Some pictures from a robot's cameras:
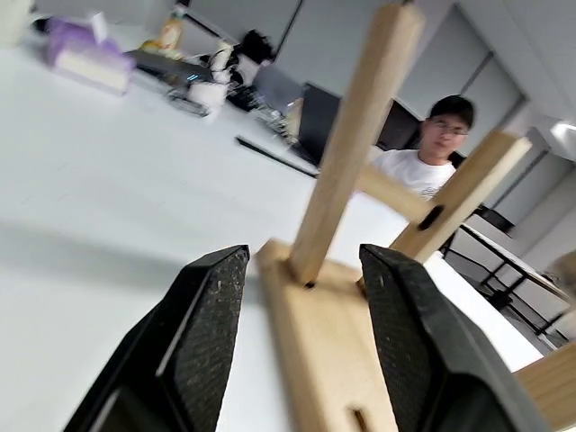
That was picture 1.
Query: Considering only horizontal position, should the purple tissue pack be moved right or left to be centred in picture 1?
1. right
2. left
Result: 1. right
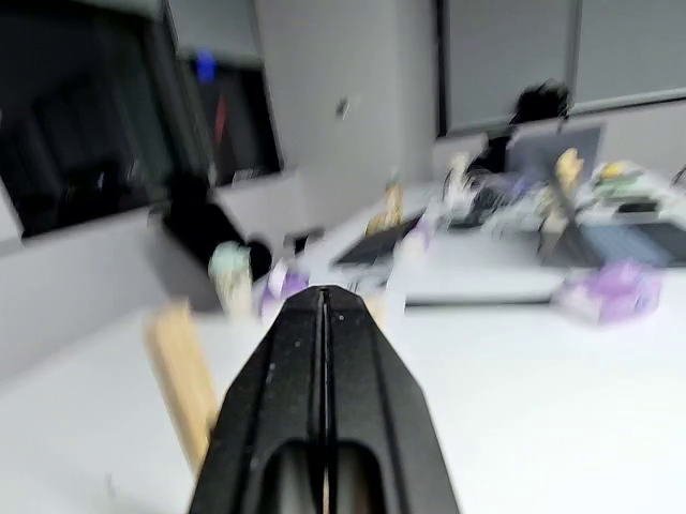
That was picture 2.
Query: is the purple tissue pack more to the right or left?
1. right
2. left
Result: 1. right
